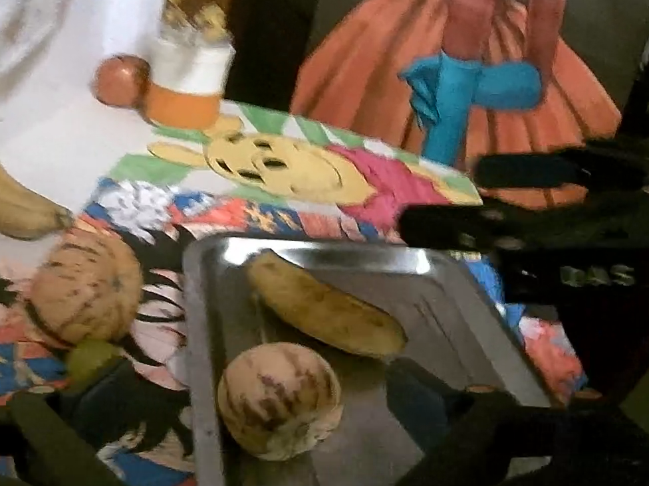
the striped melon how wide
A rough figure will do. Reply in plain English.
It measures about 48 mm.
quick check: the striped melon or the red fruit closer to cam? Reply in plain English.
Going with the striped melon.
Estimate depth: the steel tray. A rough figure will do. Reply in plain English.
Estimated at 259 mm.
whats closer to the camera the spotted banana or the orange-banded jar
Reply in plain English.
The spotted banana is nearer.
